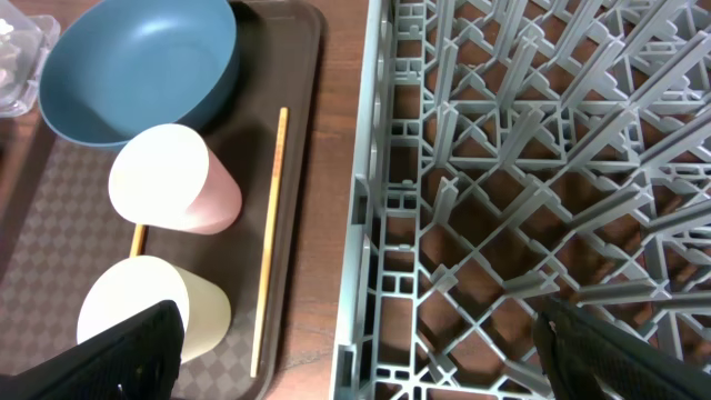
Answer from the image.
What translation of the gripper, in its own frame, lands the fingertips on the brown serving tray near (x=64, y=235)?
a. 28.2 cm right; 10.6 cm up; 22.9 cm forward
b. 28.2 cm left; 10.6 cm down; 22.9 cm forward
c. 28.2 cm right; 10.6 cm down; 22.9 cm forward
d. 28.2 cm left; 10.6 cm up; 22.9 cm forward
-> b
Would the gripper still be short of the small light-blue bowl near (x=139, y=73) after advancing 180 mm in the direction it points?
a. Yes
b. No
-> a
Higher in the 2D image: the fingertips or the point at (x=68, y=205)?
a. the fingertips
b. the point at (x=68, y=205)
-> b
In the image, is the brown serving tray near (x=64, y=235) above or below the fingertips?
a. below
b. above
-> b
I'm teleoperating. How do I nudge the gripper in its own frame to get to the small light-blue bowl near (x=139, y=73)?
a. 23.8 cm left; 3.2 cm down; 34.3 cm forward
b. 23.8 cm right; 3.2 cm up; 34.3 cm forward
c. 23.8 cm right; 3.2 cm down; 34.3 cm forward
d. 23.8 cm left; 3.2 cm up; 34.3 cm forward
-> d
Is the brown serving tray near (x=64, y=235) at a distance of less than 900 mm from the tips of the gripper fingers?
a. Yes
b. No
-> a
